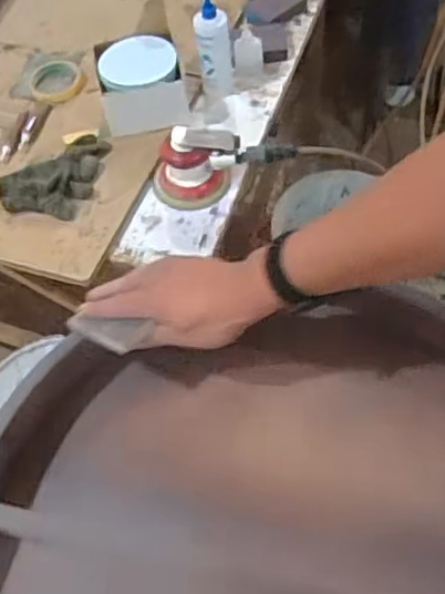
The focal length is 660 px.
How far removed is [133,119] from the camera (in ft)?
3.52

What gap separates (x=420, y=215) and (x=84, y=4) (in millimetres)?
1042

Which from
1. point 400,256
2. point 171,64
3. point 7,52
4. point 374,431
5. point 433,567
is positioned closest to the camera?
point 400,256

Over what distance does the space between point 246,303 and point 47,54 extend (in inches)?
33.24

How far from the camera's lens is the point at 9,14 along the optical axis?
126.3cm

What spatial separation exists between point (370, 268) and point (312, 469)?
22.2cm

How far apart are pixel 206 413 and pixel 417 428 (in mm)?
212

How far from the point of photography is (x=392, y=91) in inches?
77.11

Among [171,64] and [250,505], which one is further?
[171,64]

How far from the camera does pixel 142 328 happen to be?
2.135 feet

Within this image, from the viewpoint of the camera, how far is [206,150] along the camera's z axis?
95.7 centimetres

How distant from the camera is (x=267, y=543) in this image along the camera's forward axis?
2.066 ft

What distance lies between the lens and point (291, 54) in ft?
3.85

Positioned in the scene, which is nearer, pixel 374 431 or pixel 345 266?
pixel 345 266

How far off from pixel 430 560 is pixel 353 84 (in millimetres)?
1719

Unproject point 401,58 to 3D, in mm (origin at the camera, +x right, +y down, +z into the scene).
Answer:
(564, -751, 2055)

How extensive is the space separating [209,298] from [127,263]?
0.38 meters

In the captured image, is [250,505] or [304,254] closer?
[304,254]

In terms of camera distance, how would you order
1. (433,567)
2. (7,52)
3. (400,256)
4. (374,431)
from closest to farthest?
(400,256), (433,567), (374,431), (7,52)

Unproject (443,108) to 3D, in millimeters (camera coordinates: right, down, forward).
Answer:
(601, -513, 1772)

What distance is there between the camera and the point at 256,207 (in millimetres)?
1796

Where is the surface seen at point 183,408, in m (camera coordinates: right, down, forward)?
(-0.040, 0.115, 0.684)

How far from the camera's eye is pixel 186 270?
631mm
